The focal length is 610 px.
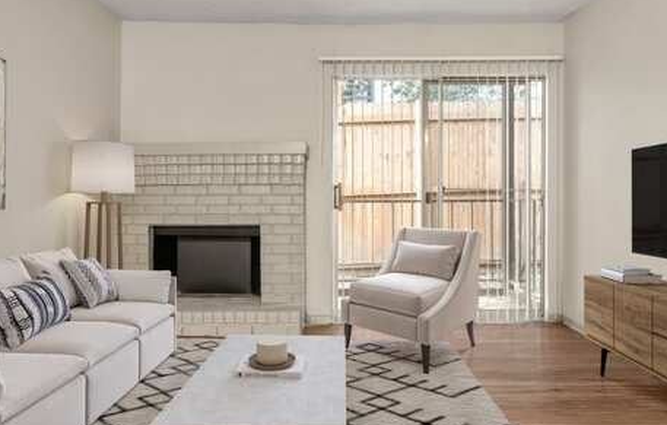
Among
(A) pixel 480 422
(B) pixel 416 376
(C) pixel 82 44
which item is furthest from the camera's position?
(C) pixel 82 44

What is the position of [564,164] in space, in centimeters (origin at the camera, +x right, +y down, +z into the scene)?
(208, -43, 545)

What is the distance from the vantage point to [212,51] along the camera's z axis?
556 centimetres

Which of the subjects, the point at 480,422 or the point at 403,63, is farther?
the point at 403,63

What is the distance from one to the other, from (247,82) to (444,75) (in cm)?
177

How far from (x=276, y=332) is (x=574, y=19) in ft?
12.1

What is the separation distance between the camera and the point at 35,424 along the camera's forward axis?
2409mm

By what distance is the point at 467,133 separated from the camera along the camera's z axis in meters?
5.50

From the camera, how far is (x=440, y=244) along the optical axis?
4.65 metres

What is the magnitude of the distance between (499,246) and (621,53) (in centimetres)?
192

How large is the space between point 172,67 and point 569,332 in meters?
4.16

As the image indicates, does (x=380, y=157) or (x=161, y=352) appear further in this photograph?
(x=380, y=157)

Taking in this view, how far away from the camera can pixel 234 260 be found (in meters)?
5.57

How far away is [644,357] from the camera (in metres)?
3.14

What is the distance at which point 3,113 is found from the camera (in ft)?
12.3

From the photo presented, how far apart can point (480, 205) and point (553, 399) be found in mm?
2450

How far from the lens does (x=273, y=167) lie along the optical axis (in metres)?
5.42

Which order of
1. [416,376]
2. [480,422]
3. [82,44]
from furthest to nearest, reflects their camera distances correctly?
[82,44] > [416,376] > [480,422]

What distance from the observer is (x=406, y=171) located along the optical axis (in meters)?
5.64

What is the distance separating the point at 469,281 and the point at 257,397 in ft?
7.90

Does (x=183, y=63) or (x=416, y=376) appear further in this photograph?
(x=183, y=63)

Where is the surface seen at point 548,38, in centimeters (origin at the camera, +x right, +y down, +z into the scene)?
(194, -157, 550)

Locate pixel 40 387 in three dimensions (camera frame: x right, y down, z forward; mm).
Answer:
(-1153, 690, 2433)
